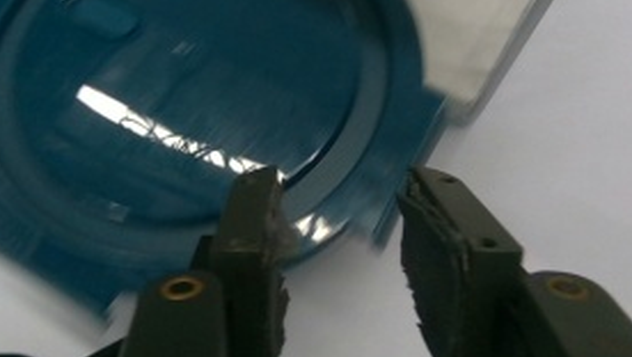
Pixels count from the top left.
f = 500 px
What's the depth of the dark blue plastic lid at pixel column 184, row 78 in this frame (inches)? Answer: 6.0
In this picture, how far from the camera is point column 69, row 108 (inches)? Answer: 5.8
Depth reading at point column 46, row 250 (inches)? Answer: 5.3
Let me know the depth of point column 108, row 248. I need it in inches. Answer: 5.3
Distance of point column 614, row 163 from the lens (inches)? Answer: 8.6
